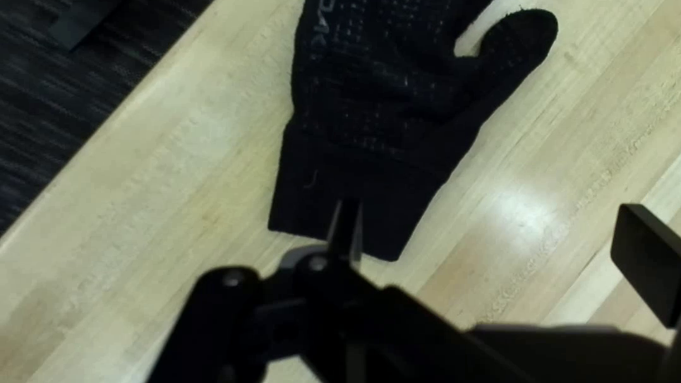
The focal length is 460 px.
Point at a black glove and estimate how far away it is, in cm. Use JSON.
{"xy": [394, 100], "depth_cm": 22.5}
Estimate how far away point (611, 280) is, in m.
0.301
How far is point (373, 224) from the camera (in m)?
0.245
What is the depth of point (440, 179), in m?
0.245
